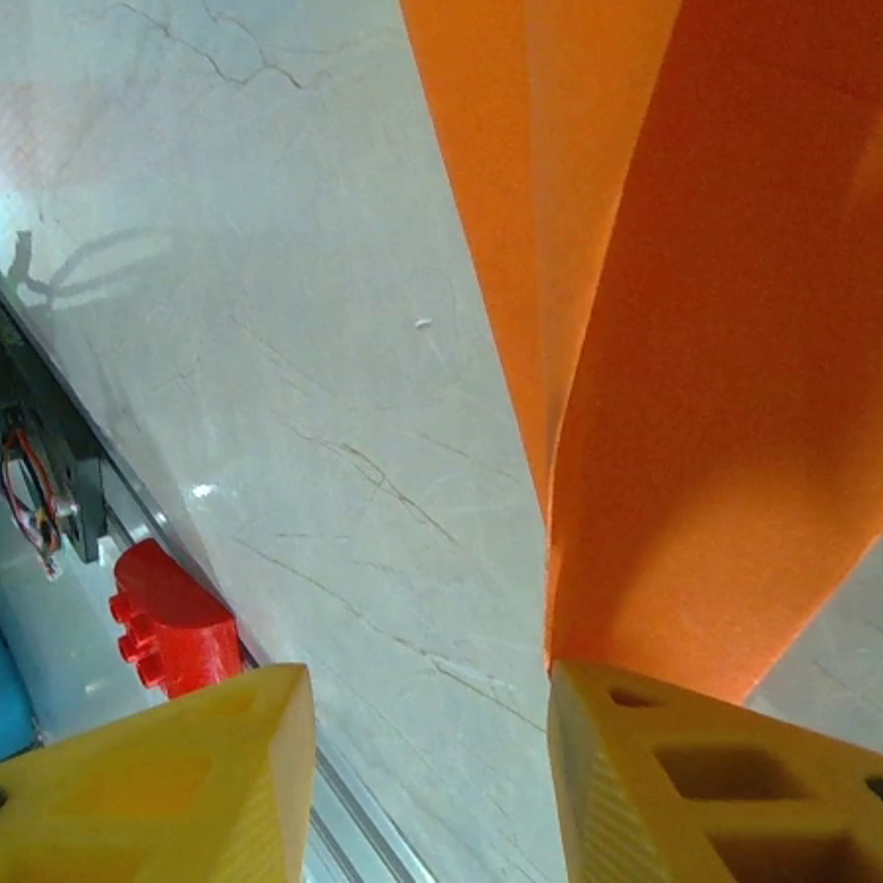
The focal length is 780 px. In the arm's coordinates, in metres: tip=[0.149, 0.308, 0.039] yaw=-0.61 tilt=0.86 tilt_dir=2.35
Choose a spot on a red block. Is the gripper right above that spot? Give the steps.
Red block: at (182, 647)
Spot straight below the gripper: (557, 628)
Gap right in the image: about -0.138 m
Gap up in the image: about -0.075 m
Image right, in the arm's axes = (cos(yaw), sin(yaw)) = (cos(-0.61), sin(-0.61)) = (0.820, -0.573)
Image up, in the arm's axes = (-sin(yaw), cos(yaw)) = (0.573, 0.820)
Move = gap right * image right + gap up * image up = -0.138 * (0.820, -0.573) + (-0.075) * (0.573, 0.820) = (-0.156, 0.018) m
Goal = tip + move = (0.149, 0.308) + (-0.156, 0.018) = (-0.007, 0.326) m
Length of the move = sqrt((-0.156)^2 + 0.018^2) = 0.157 m
Lined up (within 0.02 m)? 0.157 >= 0.02, so no
